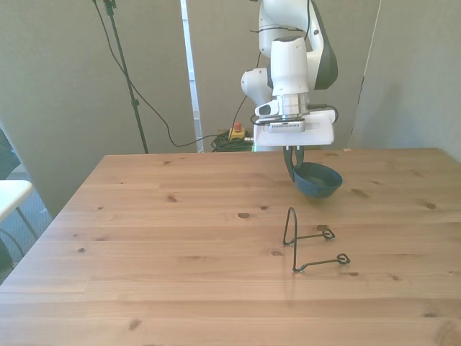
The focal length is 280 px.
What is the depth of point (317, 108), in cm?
66.7
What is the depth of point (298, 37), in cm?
63.0
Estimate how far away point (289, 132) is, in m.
0.698
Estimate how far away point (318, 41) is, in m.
0.728
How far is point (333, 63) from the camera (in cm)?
69.6
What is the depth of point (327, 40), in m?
0.724
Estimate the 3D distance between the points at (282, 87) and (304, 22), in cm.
25.2
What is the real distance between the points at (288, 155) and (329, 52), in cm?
27.3
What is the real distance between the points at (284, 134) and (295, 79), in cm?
13.3
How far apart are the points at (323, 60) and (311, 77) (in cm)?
4.6
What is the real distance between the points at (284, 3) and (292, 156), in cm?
41.1
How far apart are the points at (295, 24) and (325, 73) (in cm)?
20.3
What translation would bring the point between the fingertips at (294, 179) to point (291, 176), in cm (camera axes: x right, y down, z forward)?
-1.2, -1.0, -1.1
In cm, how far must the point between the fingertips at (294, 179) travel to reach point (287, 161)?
5.8
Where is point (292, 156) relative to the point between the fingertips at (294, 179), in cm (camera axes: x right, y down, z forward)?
-1.4, -5.9, -2.7
